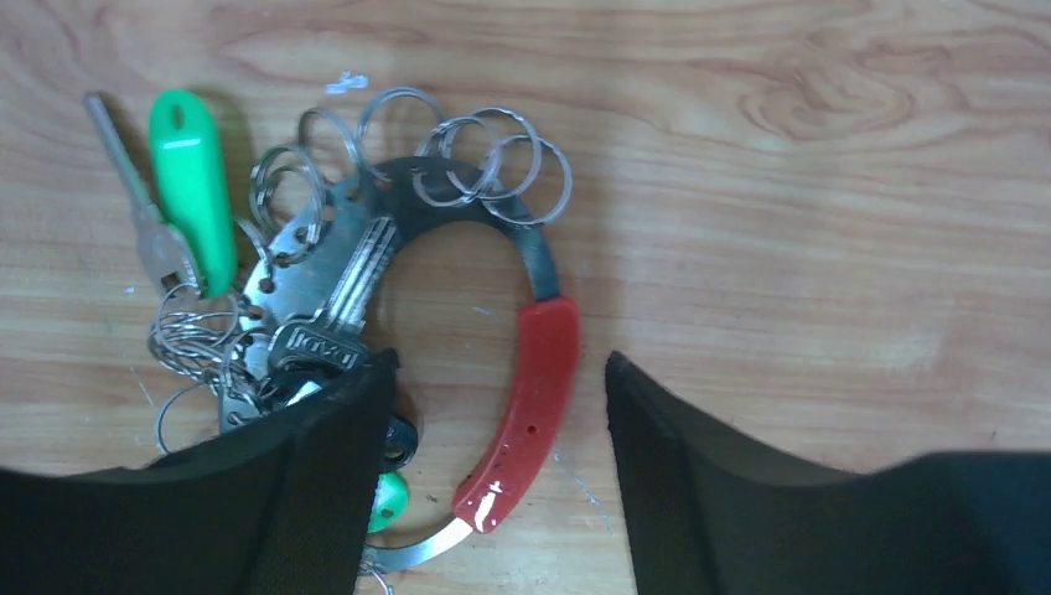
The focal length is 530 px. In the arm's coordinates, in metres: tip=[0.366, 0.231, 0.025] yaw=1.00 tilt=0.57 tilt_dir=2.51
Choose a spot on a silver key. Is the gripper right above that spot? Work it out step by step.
Silver key: at (341, 298)
Where the gripper would land: (499, 357)
Gap right in the image ~ -0.039 m
Gap up in the image ~ 0.022 m
Image right, in the arm's axes = (cos(yaw), sin(yaw)) = (cos(1.00), sin(1.00)) = (0.540, 0.841)
Image up, in the arm's axes = (-sin(yaw), cos(yaw)) = (-0.841, 0.540)
Move = gap right * image right + gap up * image up = -0.039 * (0.540, 0.841) + 0.022 * (-0.841, 0.540) = (-0.040, -0.021) m
Goal = tip + move = (0.366, 0.231) + (-0.040, -0.021) = (0.326, 0.210) m
Length of the move = sqrt((-0.040)**2 + (-0.021)**2) = 0.045 m
Lined up (within 0.02 m)? 0.045 >= 0.02, so no
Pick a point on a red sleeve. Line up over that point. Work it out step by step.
Red sleeve: at (536, 372)
Where the gripper would land: (499, 357)
Gap right in the image ~ 0.010 m
Gap up in the image ~ -0.003 m
Image right, in the arm's axes = (cos(yaw), sin(yaw)) = (cos(1.00), sin(1.00)) = (0.540, 0.841)
Image up, in the arm's axes = (-sin(yaw), cos(yaw)) = (-0.841, 0.540)
Move = gap right * image right + gap up * image up = 0.010 * (0.540, 0.841) + (-0.003) * (-0.841, 0.540) = (0.008, 0.007) m
Goal = tip + move = (0.366, 0.231) + (0.008, 0.007) = (0.374, 0.238) m
Length of the move = sqrt(0.008**2 + 0.007**2) = 0.011 m
Lined up before the move (within 0.02 m)? 0.011 < 0.02, so yes
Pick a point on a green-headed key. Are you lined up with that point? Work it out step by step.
Green-headed key: at (193, 186)
Where the gripper would land: (499, 357)
Gap right in the image ~ -0.072 m
Gap up in the image ~ 0.050 m
Image right, in the arm's axes = (cos(yaw), sin(yaw)) = (cos(1.00), sin(1.00)) = (0.540, 0.841)
Image up, in the arm's axes = (-sin(yaw), cos(yaw)) = (-0.841, 0.540)
Move = gap right * image right + gap up * image up = -0.072 * (0.540, 0.841) + 0.050 * (-0.841, 0.540) = (-0.081, -0.034) m
Goal = tip + move = (0.366, 0.231) + (-0.081, -0.034) = (0.285, 0.197) m
Length of the move = sqrt((-0.081)**2 + (-0.034)**2) = 0.088 m
Lined up (within 0.02 m)? 0.088 >= 0.02, so no
